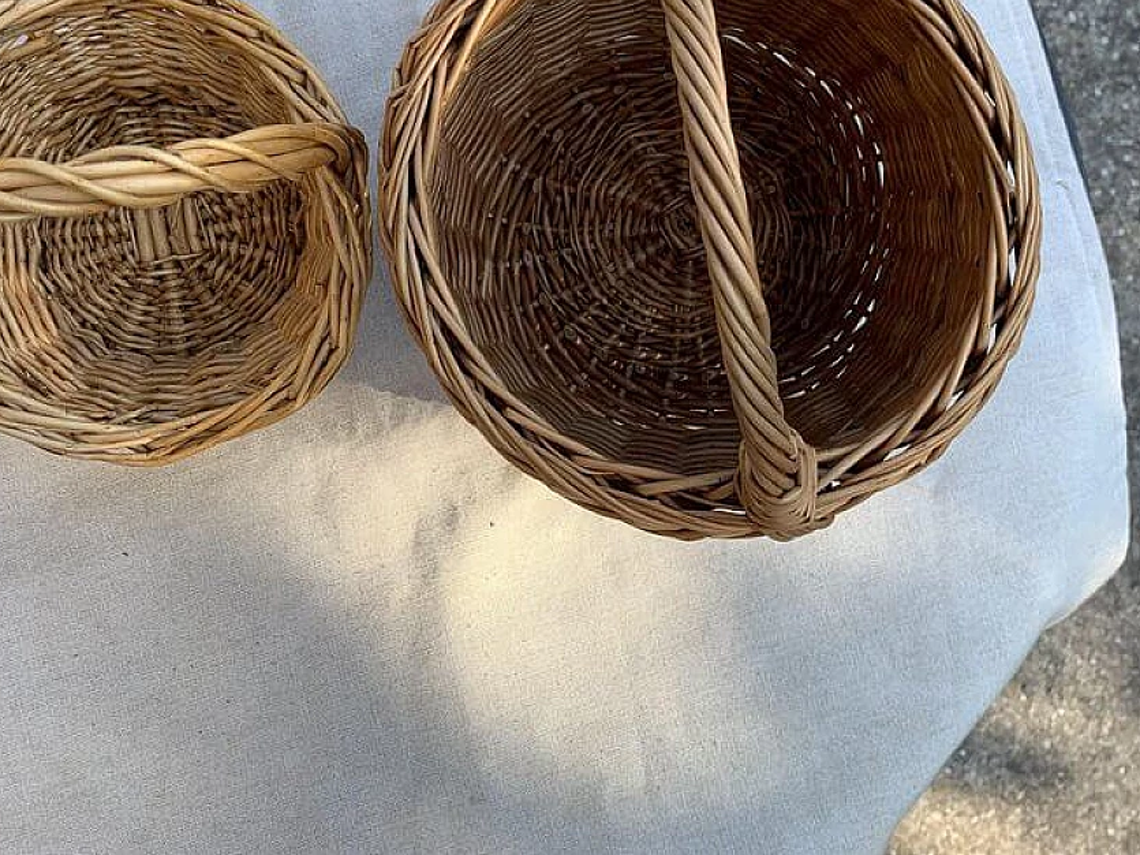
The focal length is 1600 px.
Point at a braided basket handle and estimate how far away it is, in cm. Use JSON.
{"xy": [725, 212], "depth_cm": 57.9}
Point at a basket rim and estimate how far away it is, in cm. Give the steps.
Location: (441, 309)
Edge pixels: (400, 67), (1013, 346)
Size in pixels = sqrt((1013 - 400)^2 + (346 - 67)^2) = 674 px
Real size ≈ 26.6 cm
Distance from the camera = focal length * real size / size in pixels = 1600 * 26.6 / 674 = 63.1 cm
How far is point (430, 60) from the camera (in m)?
0.63
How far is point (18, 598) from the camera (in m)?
0.76
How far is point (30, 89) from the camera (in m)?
0.77
